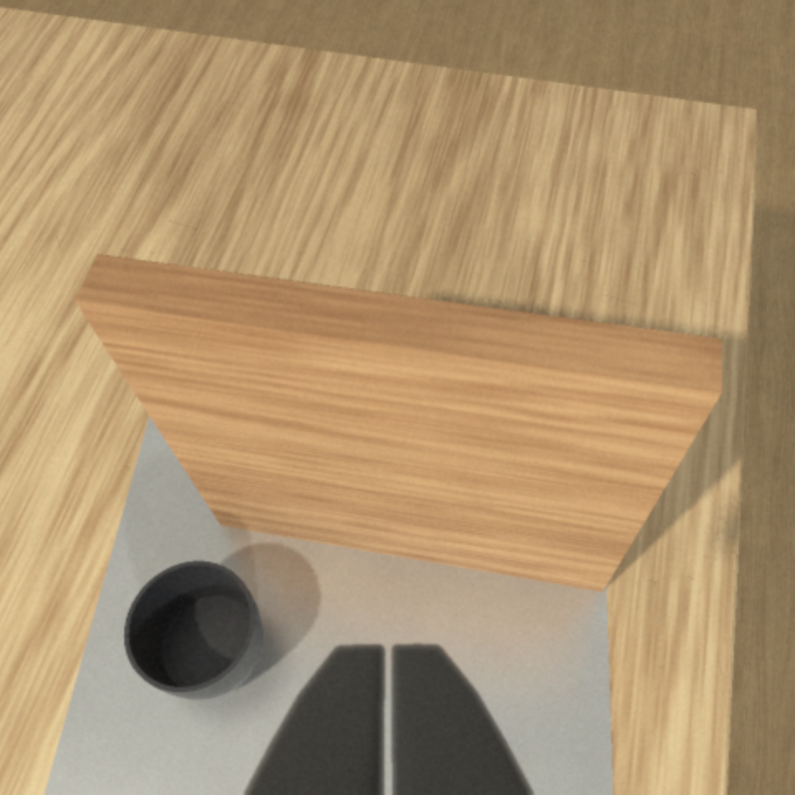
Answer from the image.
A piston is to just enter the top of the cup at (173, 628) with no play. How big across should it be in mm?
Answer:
58 mm
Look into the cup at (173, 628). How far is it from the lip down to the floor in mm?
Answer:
40 mm
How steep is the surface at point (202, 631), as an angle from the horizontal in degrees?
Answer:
0°
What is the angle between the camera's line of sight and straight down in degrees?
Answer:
30°
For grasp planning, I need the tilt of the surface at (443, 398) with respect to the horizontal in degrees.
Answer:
90°
